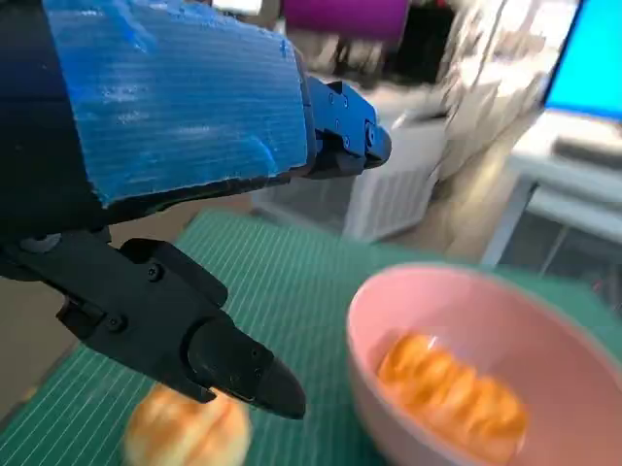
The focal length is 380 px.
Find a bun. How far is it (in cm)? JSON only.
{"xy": [186, 431], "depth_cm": 22.7}
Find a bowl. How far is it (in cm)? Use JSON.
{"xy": [389, 427], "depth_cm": 22.0}
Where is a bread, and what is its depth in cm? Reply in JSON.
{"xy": [452, 393], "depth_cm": 27.7}
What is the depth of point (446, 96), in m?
1.820
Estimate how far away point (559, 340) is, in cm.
30.4
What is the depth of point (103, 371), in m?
0.303
